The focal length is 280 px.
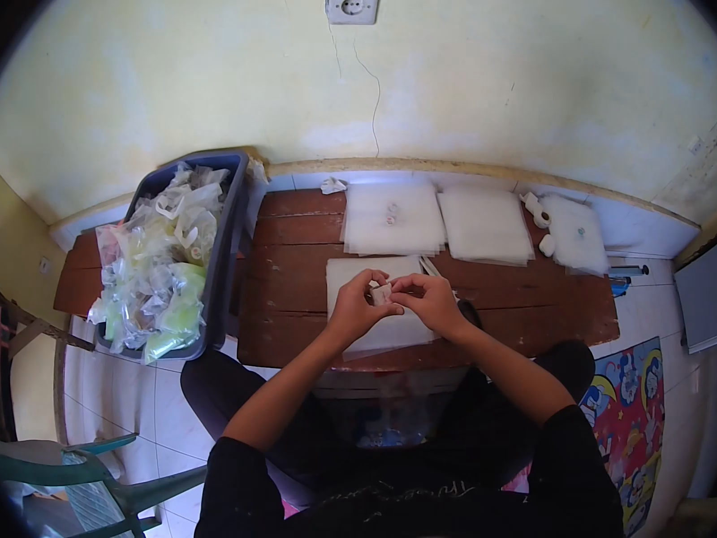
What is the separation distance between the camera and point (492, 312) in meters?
0.543

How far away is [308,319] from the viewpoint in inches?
21.77

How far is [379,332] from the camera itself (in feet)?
1.834

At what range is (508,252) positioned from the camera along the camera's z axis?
57.8 centimetres

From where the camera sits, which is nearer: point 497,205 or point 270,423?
point 270,423

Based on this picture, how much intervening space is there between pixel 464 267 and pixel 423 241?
110mm

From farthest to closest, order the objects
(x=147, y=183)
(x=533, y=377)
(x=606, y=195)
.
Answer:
(x=606, y=195) > (x=147, y=183) > (x=533, y=377)

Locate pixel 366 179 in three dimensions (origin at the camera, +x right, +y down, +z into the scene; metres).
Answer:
(0.018, -0.223, 0.658)

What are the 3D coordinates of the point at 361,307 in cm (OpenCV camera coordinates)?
(0.5, 5.7, 40.0)

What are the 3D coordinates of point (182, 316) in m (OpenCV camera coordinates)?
(-0.298, 0.076, 0.391)

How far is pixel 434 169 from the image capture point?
64.1cm

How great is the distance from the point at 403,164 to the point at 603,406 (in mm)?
1151

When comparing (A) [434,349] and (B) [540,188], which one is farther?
(B) [540,188]

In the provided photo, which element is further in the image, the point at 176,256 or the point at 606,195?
the point at 606,195

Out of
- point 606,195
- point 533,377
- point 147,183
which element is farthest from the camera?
point 606,195

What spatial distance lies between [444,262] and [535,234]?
281mm

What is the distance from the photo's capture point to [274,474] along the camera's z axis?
354mm

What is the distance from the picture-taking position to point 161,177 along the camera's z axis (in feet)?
1.824

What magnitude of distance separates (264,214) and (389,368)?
1.541ft

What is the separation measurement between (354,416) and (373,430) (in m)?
0.072

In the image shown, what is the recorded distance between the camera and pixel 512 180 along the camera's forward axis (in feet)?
2.110

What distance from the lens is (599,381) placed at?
2.279ft

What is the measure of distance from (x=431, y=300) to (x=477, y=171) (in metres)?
0.448
